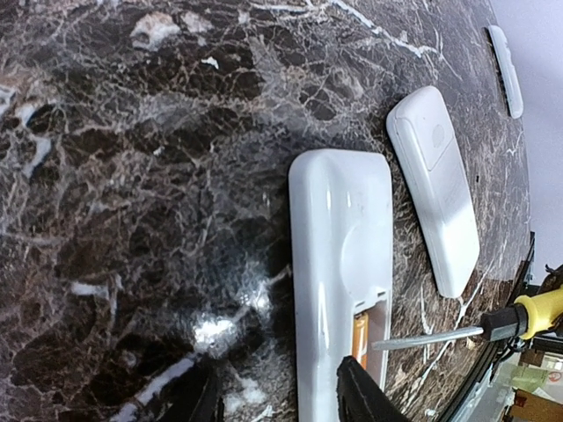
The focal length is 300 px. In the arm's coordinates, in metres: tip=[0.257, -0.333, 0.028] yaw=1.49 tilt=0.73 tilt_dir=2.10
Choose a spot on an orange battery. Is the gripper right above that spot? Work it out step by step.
Orange battery: pixel (361, 320)
Going straight down, the gripper lands at: (256, 355)
Error right in the image ≈ 0.036 m
Error up in the image ≈ 0.011 m
Image right, in the arm's axes = (cos(yaw), sin(yaw)) = (cos(1.49), sin(1.49)) = (0.081, 0.997)
Image up, in the arm's axes = (-sin(yaw), cos(yaw)) = (-0.997, 0.081)
Move = error right · image right + error up · image up = 0.036 · (0.081, 0.997) + 0.011 · (-0.997, 0.081) = (-0.008, 0.037) m
New position = tip + move = (0.257, -0.333) + (-0.008, 0.037) = (0.249, -0.296) m
Distance to move = √((-0.008)² + 0.037²) = 0.038 m
Lined up (within 0.02 m)? 0.038 ≥ 0.02, so no
